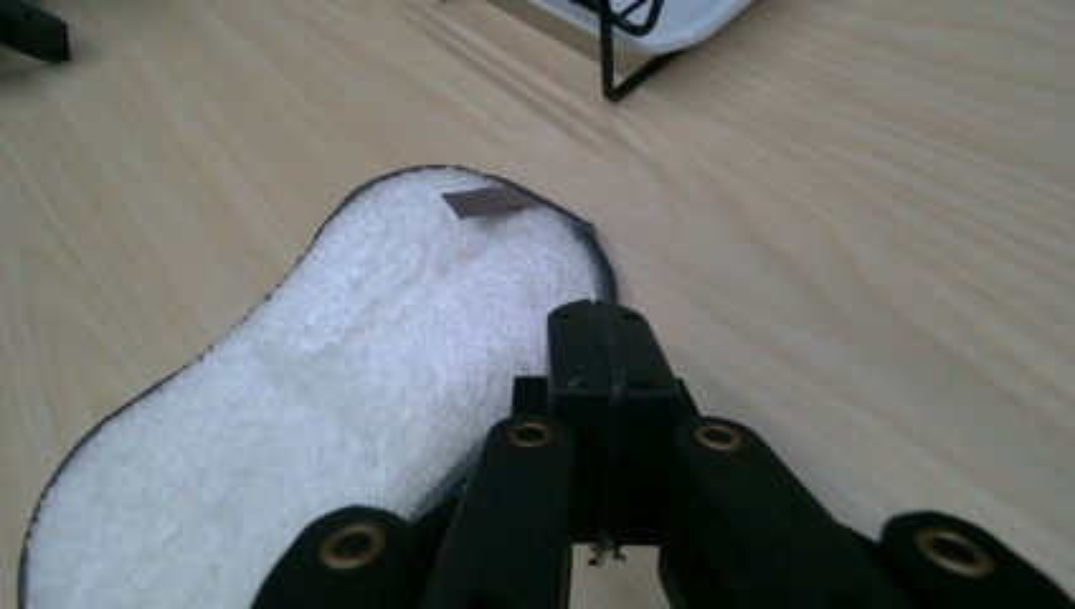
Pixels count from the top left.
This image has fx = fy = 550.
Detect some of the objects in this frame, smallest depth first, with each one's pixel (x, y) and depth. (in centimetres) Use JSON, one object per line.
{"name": "black plastic part", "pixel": [946, 562], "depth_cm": 6.4}
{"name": "black plastic part", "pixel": [505, 544], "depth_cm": 6.6}
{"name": "black plastic part", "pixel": [348, 556], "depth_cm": 6.9}
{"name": "black plastic part", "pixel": [736, 506], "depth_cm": 7.2}
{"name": "black plastic part", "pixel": [612, 381], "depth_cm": 9.8}
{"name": "white mop pad", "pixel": [404, 331], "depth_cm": 15.5}

